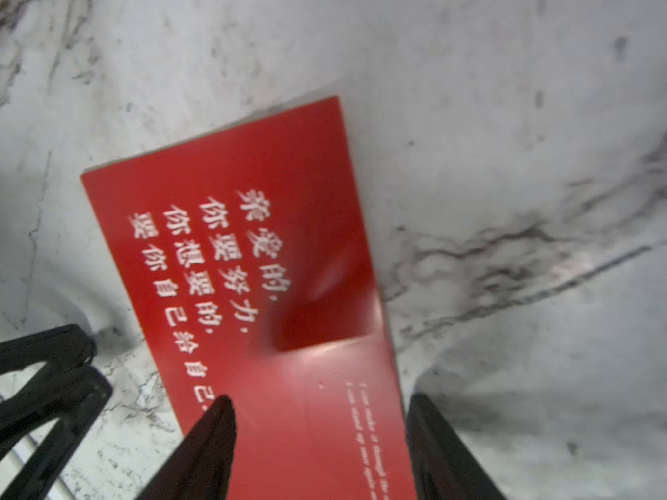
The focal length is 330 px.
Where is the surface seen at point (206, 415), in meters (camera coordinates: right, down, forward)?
(-0.033, 0.040, 0.086)

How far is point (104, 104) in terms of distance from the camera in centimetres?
9.2

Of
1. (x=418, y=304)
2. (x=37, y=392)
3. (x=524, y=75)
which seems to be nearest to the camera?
(x=524, y=75)

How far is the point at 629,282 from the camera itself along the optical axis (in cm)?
7.0

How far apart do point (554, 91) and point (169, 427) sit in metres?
0.164

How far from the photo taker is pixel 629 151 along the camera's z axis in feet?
0.204

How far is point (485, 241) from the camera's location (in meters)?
0.075

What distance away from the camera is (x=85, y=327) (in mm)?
132

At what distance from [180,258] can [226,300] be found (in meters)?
0.019

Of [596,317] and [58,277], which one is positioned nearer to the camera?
[596,317]

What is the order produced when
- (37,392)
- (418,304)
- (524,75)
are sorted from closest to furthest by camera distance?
(524,75)
(418,304)
(37,392)

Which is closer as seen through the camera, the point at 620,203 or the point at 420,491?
the point at 620,203

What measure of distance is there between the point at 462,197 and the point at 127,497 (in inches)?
8.20

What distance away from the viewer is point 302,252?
0.293 ft

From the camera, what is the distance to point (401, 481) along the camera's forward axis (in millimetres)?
108

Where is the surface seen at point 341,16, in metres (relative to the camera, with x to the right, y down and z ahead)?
(0.002, -0.046, 0.067)

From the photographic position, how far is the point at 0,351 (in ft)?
0.371

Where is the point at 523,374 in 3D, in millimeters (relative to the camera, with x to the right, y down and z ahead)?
(46, 28, 83)

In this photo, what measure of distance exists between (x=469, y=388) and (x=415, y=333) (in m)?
0.019

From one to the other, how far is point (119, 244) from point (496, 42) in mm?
119

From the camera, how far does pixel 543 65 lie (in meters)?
0.061
